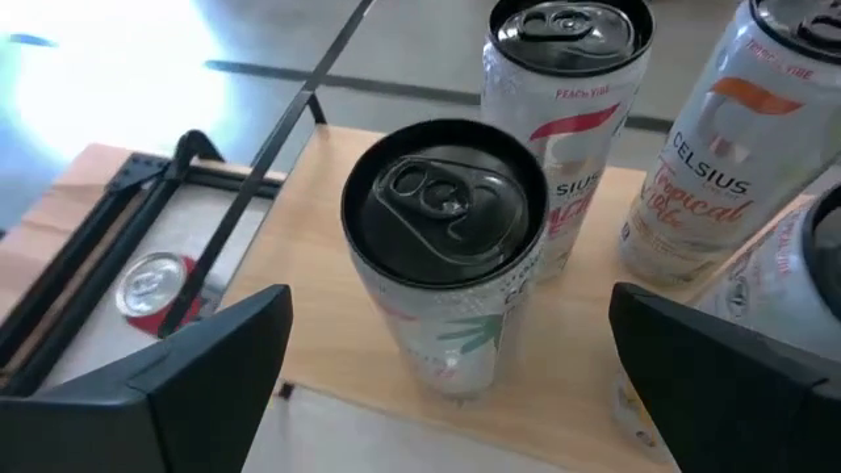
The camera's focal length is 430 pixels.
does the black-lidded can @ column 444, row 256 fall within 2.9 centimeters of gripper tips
yes
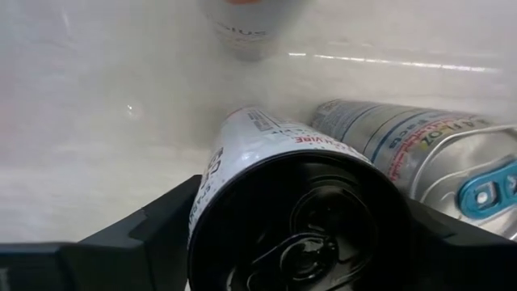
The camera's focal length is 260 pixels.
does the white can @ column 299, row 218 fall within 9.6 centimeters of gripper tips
yes
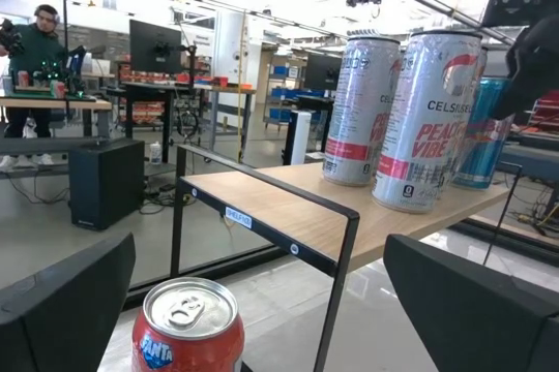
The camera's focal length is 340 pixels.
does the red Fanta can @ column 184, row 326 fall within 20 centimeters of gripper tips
yes
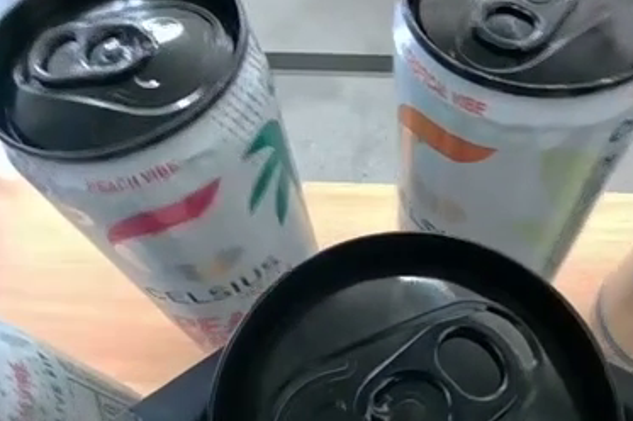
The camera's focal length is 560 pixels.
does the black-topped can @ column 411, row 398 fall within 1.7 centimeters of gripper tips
no
